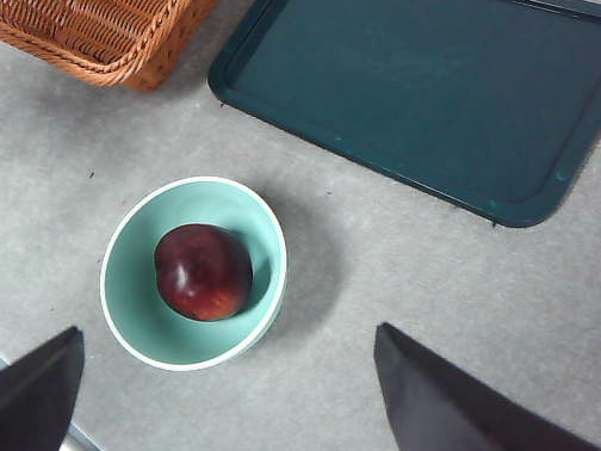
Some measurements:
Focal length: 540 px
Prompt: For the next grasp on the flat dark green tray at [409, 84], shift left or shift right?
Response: right

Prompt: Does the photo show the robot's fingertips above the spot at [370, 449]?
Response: yes

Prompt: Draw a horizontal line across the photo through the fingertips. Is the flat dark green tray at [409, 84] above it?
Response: yes

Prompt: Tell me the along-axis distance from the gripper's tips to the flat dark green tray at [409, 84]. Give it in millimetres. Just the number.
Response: 281

